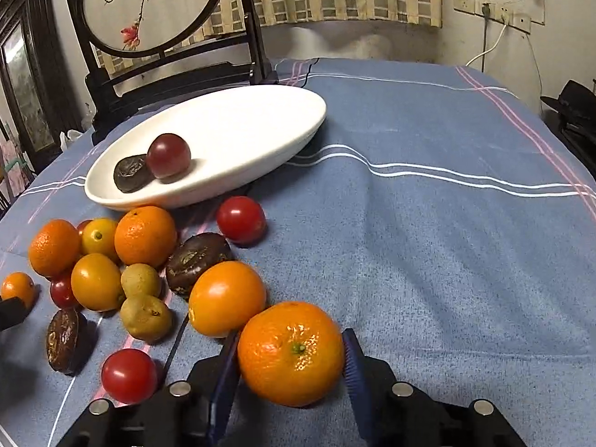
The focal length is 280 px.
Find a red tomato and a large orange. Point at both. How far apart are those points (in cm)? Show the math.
Red tomato: pixel (129, 371), depth ≈ 10.9 cm
Large orange: pixel (289, 346), depth ≈ 9.9 cm
Difference in the image plane ≈ 7.7 cm
Depth difference = 10.9 - 9.9 = 1.0 cm
Distance = sqrt(difference in the image plane^2 + depth difference^2) = sqrt(7.7^2 + 1.0^2) = 7.8 cm
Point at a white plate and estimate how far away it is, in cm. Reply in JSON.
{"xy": [241, 133], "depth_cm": 28.2}
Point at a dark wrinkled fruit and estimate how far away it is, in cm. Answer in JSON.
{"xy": [205, 249], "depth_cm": 15.2}
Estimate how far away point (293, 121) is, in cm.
26.9
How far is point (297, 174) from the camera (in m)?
0.22
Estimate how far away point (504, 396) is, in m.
0.09
